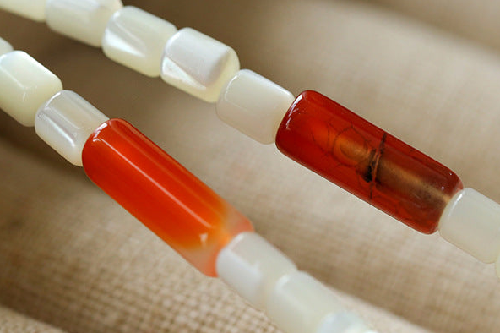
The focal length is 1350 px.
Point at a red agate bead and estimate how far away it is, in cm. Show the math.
Location: (366, 161)
Edges: (285, 115), (443, 206)
Span in pixels = √((443 - 285)² + (206 - 115)²) = 182 px
True span ≈ 1.3 cm
Distance = focal length × true span / span in pixels = 1350 × 1.3 / 182 = 9.6 cm
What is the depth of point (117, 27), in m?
0.104
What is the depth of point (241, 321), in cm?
10.8
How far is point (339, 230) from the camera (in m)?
0.118
